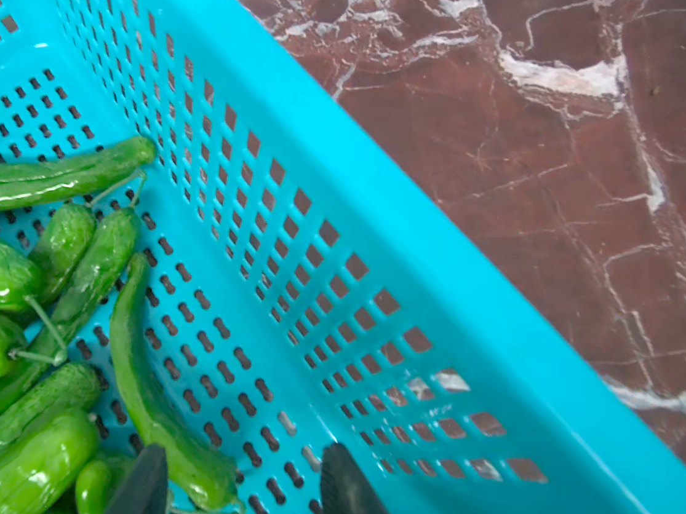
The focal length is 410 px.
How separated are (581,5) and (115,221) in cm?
28.7

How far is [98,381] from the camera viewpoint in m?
0.155

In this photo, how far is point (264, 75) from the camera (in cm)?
10.1

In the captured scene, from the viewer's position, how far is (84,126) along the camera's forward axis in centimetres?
19.3

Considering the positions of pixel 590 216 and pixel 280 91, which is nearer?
pixel 280 91

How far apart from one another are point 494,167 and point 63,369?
0.725 ft

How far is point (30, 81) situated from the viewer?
0.635 ft

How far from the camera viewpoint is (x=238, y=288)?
0.597ft

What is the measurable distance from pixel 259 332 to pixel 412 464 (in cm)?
7.3

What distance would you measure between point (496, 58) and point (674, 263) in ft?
0.411

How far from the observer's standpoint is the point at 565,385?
0.093 meters

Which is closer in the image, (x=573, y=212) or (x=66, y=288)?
(x=66, y=288)

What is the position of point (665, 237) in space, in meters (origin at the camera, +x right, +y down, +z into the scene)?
(0.144, -0.010, 0.237)

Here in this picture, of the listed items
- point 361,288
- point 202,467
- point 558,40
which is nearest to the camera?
point 361,288

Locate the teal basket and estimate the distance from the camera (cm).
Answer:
(396, 223), 9.6 cm

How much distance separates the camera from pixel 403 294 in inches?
4.00

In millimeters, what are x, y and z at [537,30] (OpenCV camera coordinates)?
(107, -122, 266)

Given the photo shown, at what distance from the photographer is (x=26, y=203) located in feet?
0.544
